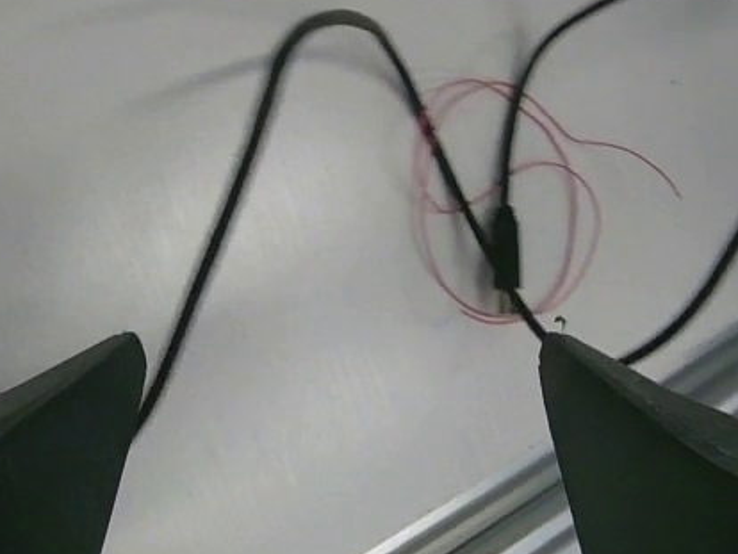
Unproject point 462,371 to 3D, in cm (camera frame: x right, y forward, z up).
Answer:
(4.5, 34.3, -4.6)

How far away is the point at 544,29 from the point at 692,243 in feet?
0.500

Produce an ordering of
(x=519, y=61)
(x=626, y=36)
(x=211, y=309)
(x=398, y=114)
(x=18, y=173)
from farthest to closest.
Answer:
1. (x=626, y=36)
2. (x=519, y=61)
3. (x=398, y=114)
4. (x=211, y=309)
5. (x=18, y=173)

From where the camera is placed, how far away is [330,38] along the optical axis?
0.308 metres

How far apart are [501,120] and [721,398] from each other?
0.729 feet

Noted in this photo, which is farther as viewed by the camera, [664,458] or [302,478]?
[302,478]

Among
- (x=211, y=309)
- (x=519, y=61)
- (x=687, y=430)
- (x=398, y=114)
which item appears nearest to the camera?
(x=687, y=430)

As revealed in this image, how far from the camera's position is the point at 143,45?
0.899ft

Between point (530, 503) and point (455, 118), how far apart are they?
0.200 metres

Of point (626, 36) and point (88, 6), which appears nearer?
point (88, 6)

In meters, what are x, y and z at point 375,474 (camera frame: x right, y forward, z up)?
(0.003, 0.324, -0.091)

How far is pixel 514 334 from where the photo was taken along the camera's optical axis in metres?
0.355

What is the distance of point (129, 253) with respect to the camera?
0.900 feet

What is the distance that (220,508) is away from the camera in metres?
0.293

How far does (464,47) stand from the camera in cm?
33.8

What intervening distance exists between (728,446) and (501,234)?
25.6cm

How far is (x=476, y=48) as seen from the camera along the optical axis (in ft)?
1.118

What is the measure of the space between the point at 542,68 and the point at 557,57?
1.1cm

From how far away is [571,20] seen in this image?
36.5cm

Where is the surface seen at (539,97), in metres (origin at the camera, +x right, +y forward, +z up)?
(0.086, 0.357, 0.092)

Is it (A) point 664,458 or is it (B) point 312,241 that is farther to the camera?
(B) point 312,241

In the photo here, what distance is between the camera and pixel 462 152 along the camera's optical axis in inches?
13.33

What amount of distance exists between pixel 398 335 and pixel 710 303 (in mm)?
207
